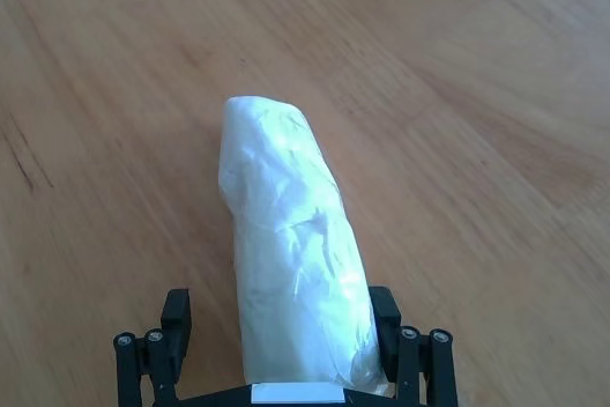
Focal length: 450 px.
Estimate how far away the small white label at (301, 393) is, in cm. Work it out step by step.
True size ≈ 2.1 cm
Opposite edges: (252, 393), (343, 393)
Apparent size = 343 - 252 = 91 px
Depth = focal length × true size / apparent size = 450 × 2.1 / 91 = 10.4 cm
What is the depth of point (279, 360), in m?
0.137
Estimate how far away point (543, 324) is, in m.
0.181
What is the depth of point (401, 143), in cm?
21.8
